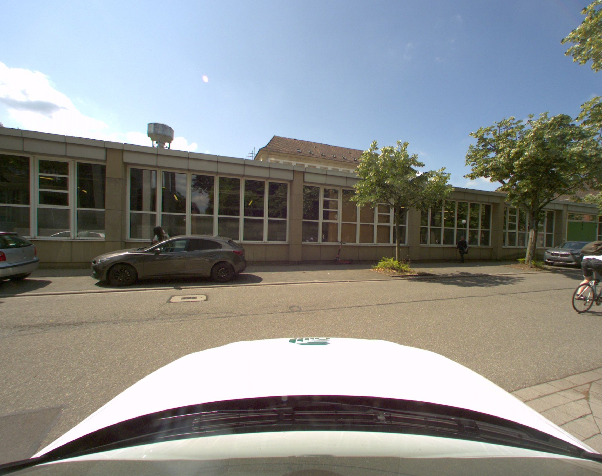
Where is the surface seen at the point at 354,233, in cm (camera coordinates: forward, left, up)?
(1436, -306, 24)

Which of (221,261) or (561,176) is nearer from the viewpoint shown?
(221,261)

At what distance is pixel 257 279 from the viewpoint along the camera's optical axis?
8720 mm

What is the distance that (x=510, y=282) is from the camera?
31.7ft

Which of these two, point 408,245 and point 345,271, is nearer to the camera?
point 345,271

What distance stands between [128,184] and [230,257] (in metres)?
6.23

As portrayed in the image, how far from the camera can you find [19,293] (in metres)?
6.27

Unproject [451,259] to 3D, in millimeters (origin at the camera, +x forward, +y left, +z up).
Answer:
(16532, -10019, -1432)

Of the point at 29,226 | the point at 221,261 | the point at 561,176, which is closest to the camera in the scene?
the point at 221,261

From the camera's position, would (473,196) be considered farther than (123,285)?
Yes

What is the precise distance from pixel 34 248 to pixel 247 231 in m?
7.23

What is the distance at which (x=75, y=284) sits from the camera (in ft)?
23.9

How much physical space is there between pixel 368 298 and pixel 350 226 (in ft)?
26.8

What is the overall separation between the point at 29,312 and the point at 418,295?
872 cm

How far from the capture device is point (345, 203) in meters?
14.2

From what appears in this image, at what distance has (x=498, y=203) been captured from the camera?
57.8 feet

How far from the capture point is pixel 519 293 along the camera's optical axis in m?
7.41

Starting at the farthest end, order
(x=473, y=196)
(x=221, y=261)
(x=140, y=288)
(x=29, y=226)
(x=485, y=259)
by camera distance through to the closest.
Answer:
(x=485, y=259) → (x=473, y=196) → (x=29, y=226) → (x=221, y=261) → (x=140, y=288)

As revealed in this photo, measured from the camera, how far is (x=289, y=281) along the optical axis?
8552 mm

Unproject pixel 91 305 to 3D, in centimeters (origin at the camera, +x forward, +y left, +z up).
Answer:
(549, 449, -143)

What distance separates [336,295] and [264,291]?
6.52 ft

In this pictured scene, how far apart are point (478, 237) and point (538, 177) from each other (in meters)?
5.81

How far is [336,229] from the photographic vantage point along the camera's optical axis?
14.0m
